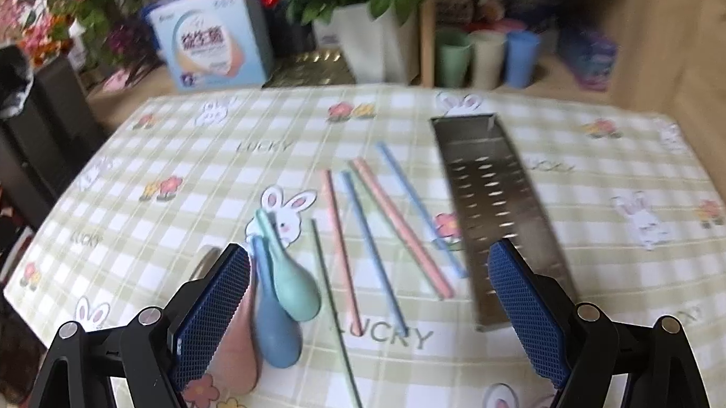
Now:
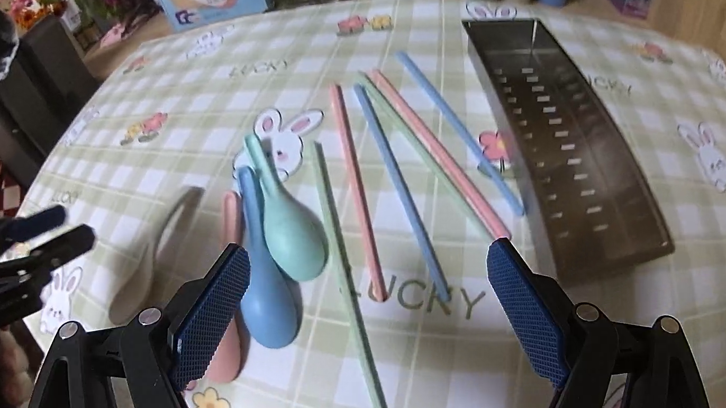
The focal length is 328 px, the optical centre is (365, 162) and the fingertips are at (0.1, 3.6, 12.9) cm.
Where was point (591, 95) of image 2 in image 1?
[529, 181]
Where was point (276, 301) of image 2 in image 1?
[284, 334]
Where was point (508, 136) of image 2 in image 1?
[456, 218]
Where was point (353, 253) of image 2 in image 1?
[339, 303]
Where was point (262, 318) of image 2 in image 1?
[274, 346]
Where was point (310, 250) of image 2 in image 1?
[308, 299]
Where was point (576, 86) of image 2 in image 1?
[519, 172]
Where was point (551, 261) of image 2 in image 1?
[476, 310]
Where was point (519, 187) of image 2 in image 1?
[463, 256]
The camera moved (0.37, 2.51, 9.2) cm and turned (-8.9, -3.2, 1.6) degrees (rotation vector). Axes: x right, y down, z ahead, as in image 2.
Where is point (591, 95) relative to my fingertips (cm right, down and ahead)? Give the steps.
In image 1: (529, 181)
Lens distortion: too large to triangulate
Estimated depth ≈ 22.6 cm
Right of the camera ≈ 19.3 cm
Down from the camera ≈ -5.7 cm
From the fingertips = (right, down, depth) − fingertips = (19.3, -5.7, 22.6) − (0.1, 3.6, 12.9) = (19.2, -9.3, 9.7) cm
Between the fingers? no
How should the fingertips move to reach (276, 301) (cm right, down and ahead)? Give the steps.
In image 1: (284, 334)
Lens distortion: too large to triangulate
Estimated depth ≈ 18.8 cm
Right of the camera ≈ -5.6 cm
Down from the camera ≈ 8.8 cm
From the fingertips = (right, down, depth) − fingertips = (-5.6, 8.8, 18.8) − (0.1, 3.6, 12.9) = (-5.7, 5.2, 5.9) cm
Between the fingers? no
